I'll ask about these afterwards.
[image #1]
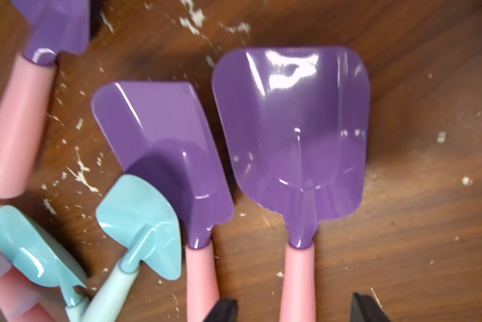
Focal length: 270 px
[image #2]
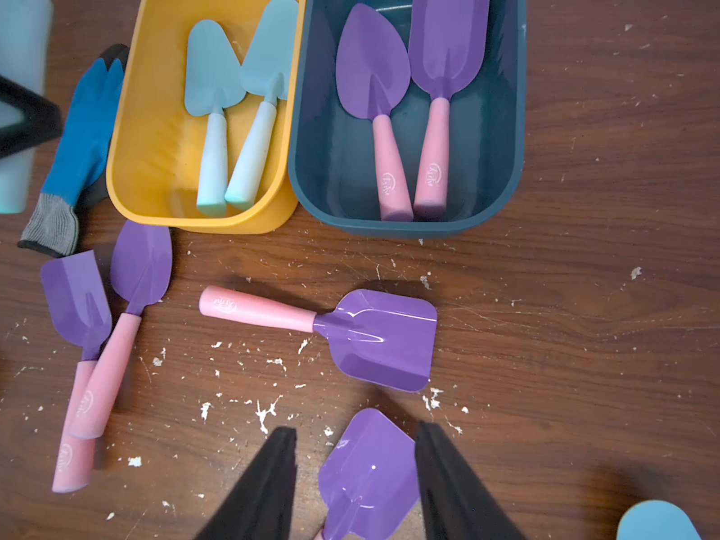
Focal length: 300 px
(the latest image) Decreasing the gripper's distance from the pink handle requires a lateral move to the left.
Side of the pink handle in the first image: left.
